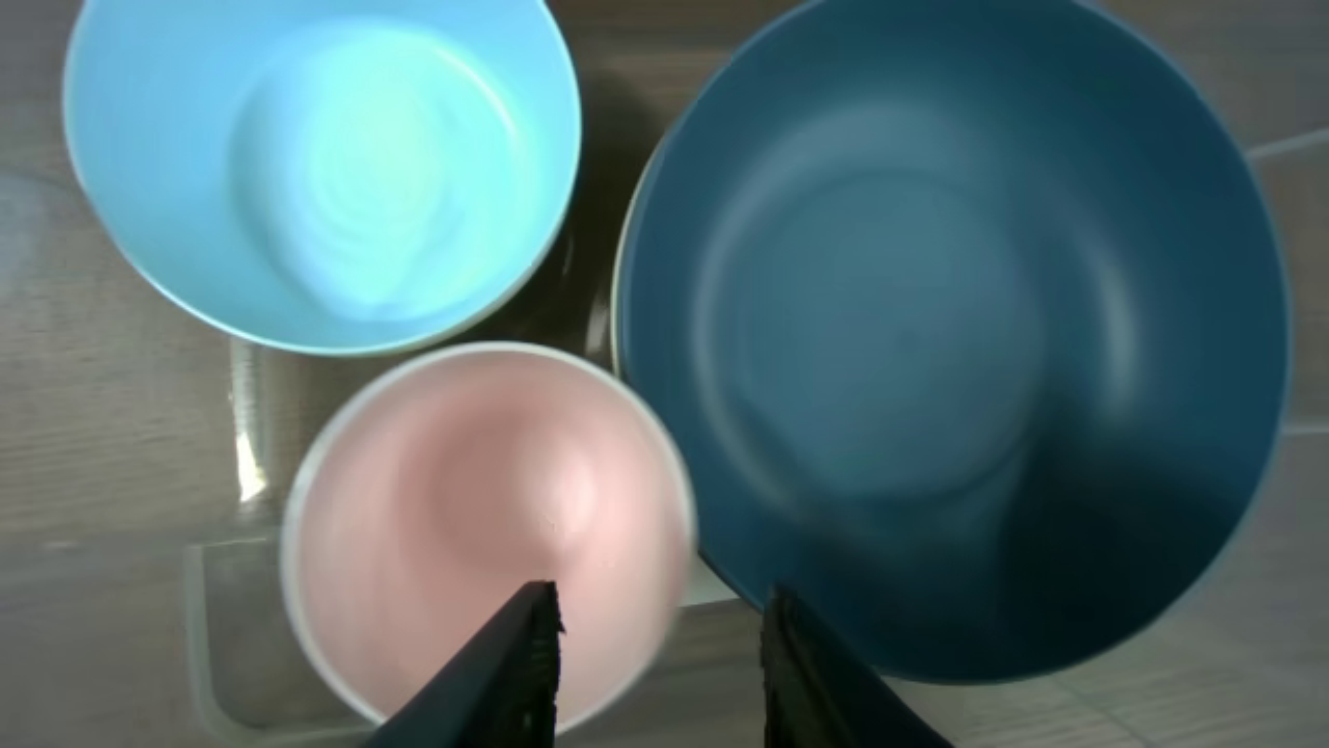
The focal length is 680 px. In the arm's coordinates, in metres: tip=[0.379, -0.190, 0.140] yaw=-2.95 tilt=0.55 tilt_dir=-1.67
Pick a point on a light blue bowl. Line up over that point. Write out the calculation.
Light blue bowl: at (324, 144)
Going straight down, the gripper lands at: (588, 495)
Gap right in the picture ≈ -0.085 m
Gap up in the picture ≈ 0.110 m
Picture right, in the arm's axes = (cos(yaw), sin(yaw)) = (cos(-2.95), sin(-2.95)) = (-0.982, -0.190)
Picture up, in the arm's axes = (-sin(yaw), cos(yaw)) = (0.190, -0.982)
Move = gap right × picture right + gap up × picture up = -0.085 × (-0.982, -0.190) + 0.110 × (0.190, -0.982) = (0.104, -0.092) m
New position = tip + move = (0.379, -0.190) + (0.104, -0.092) = (0.483, -0.282) m
Distance to move = √(0.104² + (-0.092)²) = 0.139 m
Already lined up (within 0.02 m)? 0.139 ≥ 0.02, so no
